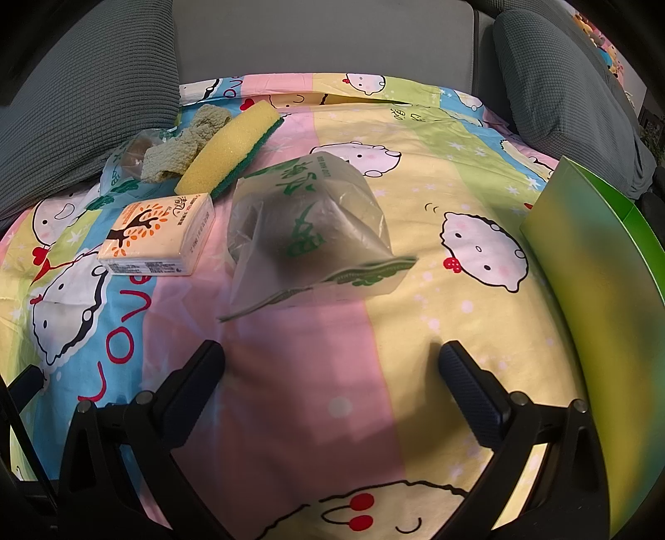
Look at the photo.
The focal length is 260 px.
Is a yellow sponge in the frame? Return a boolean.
True
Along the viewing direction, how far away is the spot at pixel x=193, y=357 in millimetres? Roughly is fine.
84 millimeters
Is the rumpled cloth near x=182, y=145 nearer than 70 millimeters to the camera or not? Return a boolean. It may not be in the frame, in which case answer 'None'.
False
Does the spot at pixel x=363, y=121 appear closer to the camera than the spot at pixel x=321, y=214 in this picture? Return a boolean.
False
